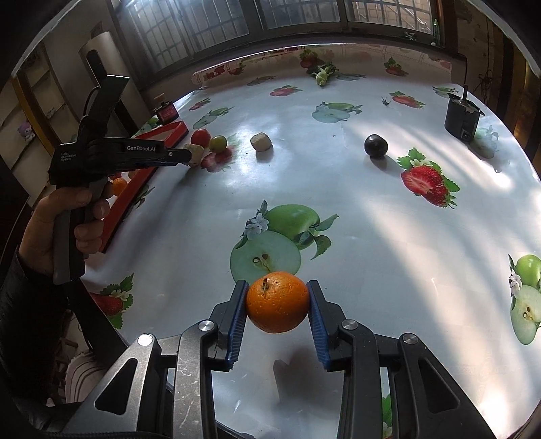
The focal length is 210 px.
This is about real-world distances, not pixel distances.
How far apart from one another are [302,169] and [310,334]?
169 millimetres

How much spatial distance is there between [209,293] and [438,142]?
339 mm

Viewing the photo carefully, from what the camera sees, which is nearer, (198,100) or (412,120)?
(412,120)

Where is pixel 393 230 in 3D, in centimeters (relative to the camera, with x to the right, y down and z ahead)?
(9.9, -0.2, 15.6)

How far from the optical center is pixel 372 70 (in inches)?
16.58

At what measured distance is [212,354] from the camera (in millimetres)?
63

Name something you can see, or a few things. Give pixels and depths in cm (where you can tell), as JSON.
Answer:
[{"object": "black box", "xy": [462, 118]}, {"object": "dark plum", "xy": [375, 145], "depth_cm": 19.5}]

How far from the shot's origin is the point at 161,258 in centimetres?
19.6

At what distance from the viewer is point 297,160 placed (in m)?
0.23

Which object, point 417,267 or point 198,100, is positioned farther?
point 198,100

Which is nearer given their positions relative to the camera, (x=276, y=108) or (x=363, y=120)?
(x=363, y=120)

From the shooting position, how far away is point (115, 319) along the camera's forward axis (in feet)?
0.48

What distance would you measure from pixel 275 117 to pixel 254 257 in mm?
262

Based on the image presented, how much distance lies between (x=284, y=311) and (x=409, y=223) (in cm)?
13.7

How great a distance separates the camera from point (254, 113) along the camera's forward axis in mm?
344

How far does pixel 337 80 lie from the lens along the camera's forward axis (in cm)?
39.6

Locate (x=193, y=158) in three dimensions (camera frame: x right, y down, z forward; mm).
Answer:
(-117, -105, 267)

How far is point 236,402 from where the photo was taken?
107mm
